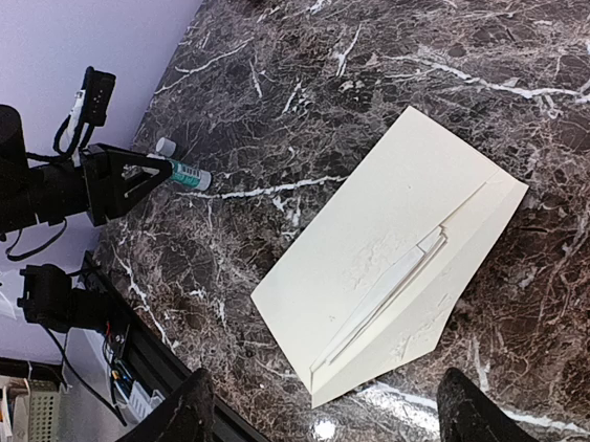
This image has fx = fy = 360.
Q1. How much do the fingers need to go left or right to get in line with the cream envelope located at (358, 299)?
A1. 2.4 cm right

Q2. Forward gap along the gripper's pointing direction between gripper tips and the cream envelope?
A2. 13.8 cm

